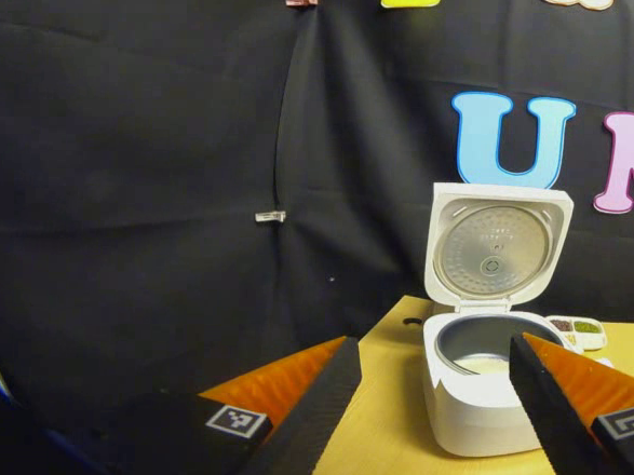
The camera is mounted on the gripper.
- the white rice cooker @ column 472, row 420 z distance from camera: 33 cm.
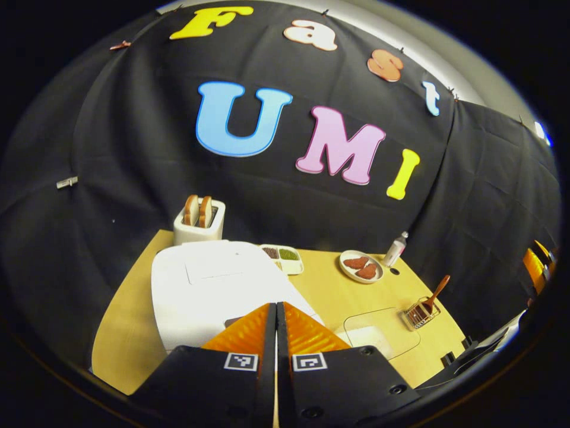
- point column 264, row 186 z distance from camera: 70 cm.
